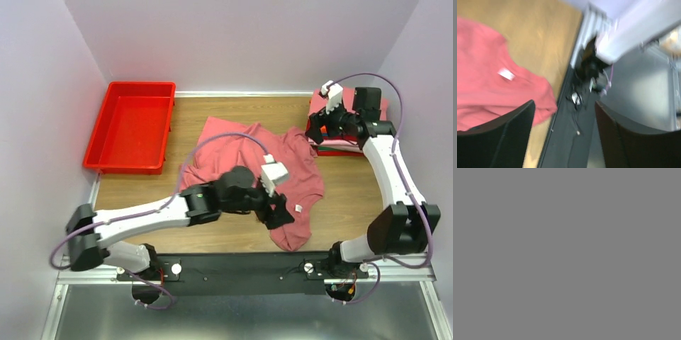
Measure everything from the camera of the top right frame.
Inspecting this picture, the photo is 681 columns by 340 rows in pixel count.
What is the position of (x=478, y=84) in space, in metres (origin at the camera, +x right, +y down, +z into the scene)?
(-0.220, -0.004, 0.327)

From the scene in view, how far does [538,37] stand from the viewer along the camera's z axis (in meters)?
0.433

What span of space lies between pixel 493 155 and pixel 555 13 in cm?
51.5

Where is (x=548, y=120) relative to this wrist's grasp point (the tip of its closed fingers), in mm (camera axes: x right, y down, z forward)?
(-51, 74, 220)

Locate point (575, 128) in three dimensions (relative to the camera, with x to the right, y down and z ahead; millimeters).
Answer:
(16, 123, 391)

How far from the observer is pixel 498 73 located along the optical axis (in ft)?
1.158

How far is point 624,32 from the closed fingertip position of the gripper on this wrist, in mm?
178

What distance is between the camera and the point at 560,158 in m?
0.351

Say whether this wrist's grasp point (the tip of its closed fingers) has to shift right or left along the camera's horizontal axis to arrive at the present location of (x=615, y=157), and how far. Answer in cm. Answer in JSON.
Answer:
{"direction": "right", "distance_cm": 3.5}

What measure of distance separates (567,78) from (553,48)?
109mm

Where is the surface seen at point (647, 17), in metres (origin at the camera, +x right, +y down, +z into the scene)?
(0.118, -0.104, 0.206)

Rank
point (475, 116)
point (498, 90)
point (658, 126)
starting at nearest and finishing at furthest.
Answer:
point (475, 116) → point (498, 90) → point (658, 126)

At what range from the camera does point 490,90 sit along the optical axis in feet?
1.094

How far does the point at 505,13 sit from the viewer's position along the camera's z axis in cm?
41.2

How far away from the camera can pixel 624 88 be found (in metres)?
0.515

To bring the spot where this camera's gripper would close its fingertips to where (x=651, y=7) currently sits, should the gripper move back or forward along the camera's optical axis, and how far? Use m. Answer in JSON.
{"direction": "forward", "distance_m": 0.049}

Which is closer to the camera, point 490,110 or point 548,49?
point 490,110

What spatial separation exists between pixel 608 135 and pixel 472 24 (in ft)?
1.441

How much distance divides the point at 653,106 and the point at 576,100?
1.153 feet

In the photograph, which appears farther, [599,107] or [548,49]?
[548,49]

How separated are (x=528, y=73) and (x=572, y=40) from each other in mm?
204

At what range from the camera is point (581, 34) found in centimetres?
51.1

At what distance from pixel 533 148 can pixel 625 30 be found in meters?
0.326

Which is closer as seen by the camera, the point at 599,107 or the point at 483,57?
the point at 599,107

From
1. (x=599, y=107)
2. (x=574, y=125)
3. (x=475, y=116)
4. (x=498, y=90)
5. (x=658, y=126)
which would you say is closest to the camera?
(x=599, y=107)

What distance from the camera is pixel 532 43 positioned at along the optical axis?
41.7cm

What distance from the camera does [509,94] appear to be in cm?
34.8
